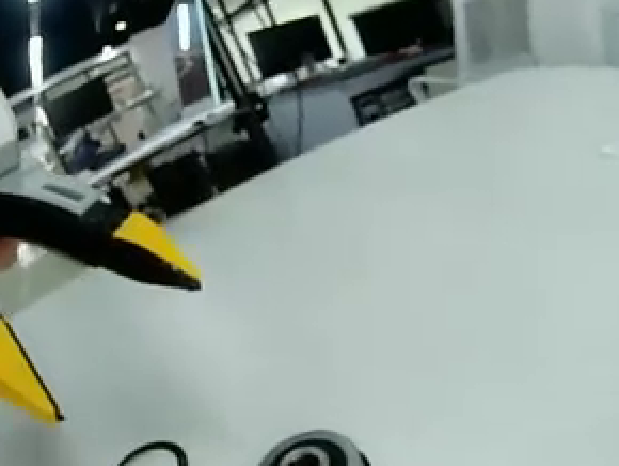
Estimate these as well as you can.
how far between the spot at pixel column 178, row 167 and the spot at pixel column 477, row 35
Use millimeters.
2513 mm
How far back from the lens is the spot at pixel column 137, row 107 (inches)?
165.7 in
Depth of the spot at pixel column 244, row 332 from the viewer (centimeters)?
28.5 cm
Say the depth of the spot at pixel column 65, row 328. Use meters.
0.390 m
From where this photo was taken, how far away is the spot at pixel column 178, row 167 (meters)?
3.369 m
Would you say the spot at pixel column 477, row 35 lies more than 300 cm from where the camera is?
no
